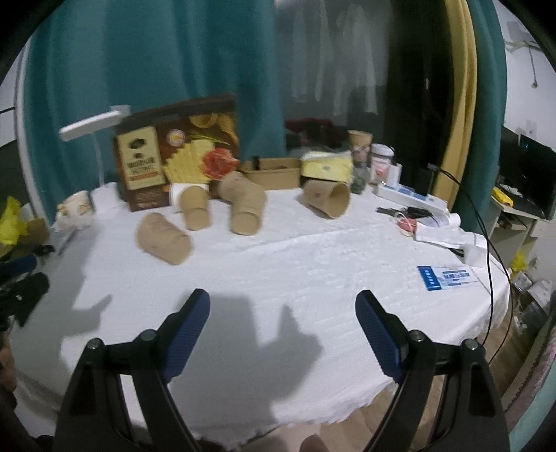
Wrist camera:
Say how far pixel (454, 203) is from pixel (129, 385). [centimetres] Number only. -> 117.7
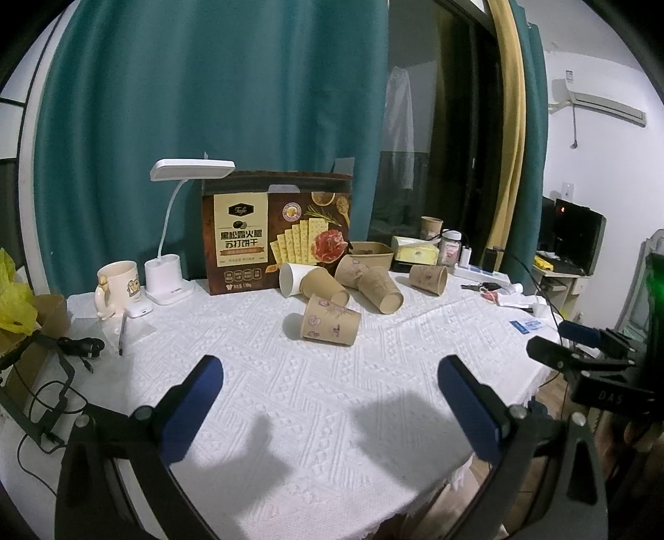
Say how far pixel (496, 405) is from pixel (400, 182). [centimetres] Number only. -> 160.3
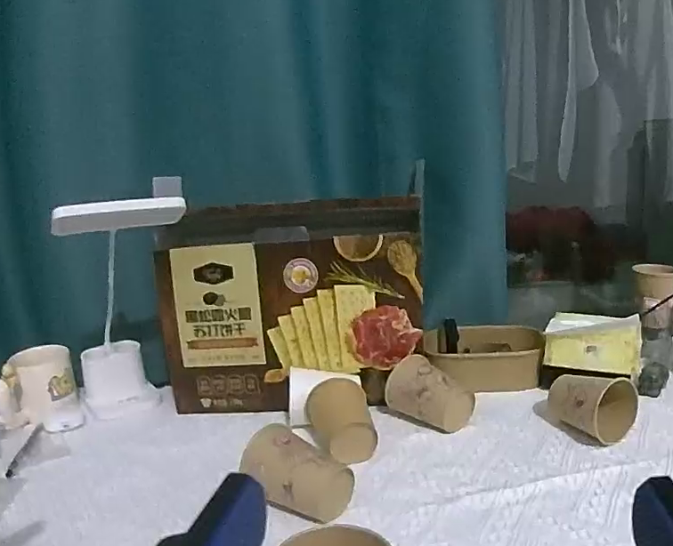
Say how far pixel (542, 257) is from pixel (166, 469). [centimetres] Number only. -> 90.4
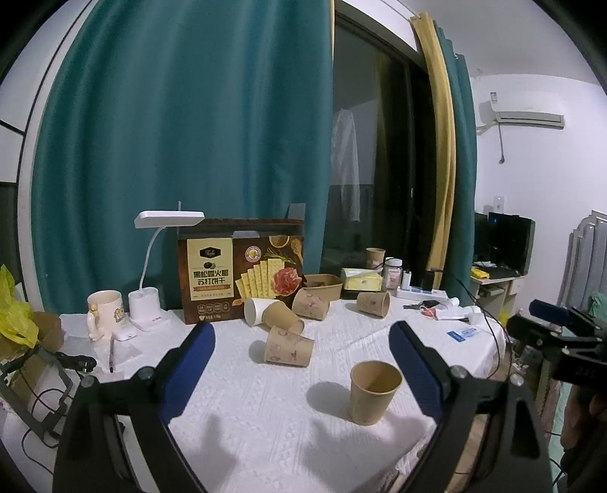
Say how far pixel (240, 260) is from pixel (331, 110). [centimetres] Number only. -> 52.2
